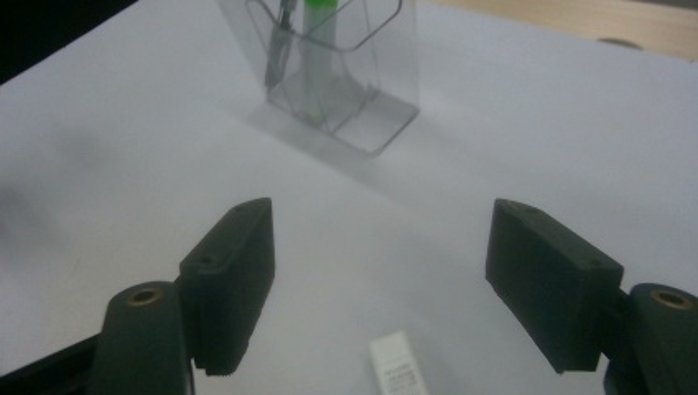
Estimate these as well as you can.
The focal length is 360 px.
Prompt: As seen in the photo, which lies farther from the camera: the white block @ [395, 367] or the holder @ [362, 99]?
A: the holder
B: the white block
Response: A

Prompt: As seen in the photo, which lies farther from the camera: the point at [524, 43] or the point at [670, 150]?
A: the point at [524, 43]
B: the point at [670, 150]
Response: A

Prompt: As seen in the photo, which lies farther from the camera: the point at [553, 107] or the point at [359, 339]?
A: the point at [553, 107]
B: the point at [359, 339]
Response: A

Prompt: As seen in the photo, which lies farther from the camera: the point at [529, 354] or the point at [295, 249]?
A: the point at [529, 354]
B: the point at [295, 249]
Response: B

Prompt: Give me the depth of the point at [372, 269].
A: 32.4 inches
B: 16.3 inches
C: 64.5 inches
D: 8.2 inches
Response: D

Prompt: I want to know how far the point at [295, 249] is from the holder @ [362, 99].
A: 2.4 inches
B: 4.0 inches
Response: B

